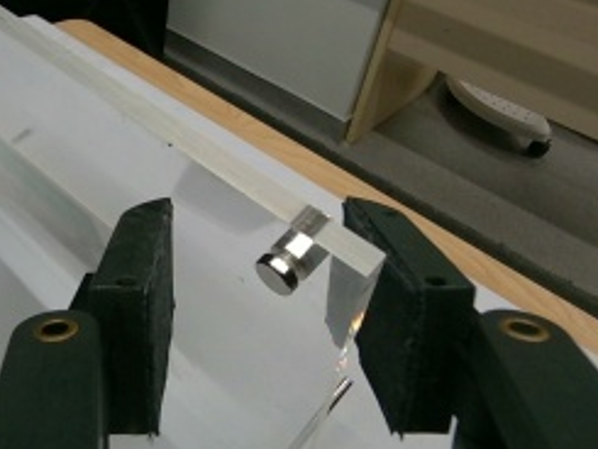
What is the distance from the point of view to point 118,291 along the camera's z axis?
0.07 metres

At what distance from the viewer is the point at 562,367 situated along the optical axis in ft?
0.23

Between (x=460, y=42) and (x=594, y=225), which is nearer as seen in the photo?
(x=460, y=42)

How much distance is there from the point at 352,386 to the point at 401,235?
0.849ft

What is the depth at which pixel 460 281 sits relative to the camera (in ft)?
0.26

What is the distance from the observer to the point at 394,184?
1557 mm

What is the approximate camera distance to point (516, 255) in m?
1.44

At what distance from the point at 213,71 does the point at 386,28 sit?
628 mm

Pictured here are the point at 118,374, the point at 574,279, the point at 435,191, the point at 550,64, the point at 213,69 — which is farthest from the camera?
the point at 213,69

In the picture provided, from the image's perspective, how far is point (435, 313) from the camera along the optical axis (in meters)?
0.08

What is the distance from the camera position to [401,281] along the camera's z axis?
83 mm

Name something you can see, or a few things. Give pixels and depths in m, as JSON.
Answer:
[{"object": "round metal standoff", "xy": [286, 262], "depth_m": 0.090}]

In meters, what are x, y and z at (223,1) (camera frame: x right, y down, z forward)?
(-0.238, -0.705, 1.633)

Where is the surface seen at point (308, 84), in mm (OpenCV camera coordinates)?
(25, -424, 1614)

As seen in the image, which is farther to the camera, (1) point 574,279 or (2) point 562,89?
(1) point 574,279

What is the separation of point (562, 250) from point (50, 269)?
142.9 centimetres

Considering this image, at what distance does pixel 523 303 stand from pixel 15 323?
1.222 ft

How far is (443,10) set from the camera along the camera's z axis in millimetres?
1337
